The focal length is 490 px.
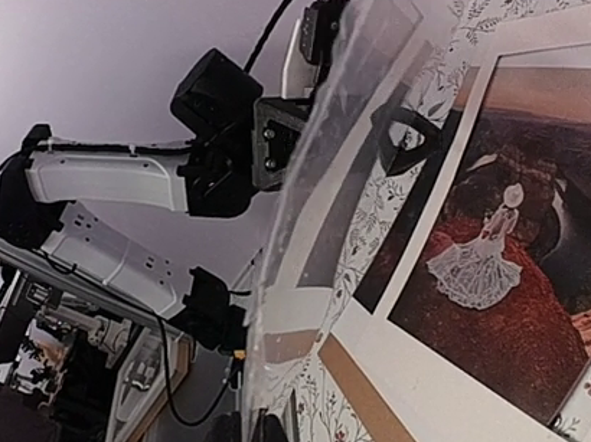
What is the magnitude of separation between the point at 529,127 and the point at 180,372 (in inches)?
29.96

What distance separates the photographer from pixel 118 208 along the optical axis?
2.608 feet

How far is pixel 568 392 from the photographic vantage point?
280 mm

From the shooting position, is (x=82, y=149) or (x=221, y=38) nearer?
(x=82, y=149)

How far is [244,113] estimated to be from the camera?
0.41 meters

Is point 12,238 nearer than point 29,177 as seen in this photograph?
No

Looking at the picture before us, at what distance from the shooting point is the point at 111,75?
675 millimetres

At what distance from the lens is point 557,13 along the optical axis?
426mm

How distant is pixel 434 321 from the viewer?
0.43 m

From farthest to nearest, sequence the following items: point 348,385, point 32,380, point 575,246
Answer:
point 32,380 > point 348,385 > point 575,246

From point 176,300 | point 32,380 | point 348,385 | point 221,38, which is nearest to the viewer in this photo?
point 348,385

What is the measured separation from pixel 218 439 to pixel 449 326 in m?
0.36

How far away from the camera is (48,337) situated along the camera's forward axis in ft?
10.54

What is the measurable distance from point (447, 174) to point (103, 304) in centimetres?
69.8

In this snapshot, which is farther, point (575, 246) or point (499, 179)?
point (499, 179)

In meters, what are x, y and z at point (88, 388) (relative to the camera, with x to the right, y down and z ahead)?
(-1.424, 1.206, 3.123)

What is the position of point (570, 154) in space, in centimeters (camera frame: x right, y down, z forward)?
(22.7, -5.0, 36.0)

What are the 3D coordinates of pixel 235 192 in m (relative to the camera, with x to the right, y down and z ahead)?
(-0.056, -0.027, 0.461)

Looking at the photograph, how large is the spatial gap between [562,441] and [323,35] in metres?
0.34

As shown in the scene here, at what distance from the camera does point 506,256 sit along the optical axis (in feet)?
1.25

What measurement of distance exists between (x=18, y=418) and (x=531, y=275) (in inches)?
115.19

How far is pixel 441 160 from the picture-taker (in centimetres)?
51.8

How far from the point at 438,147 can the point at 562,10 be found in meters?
0.20
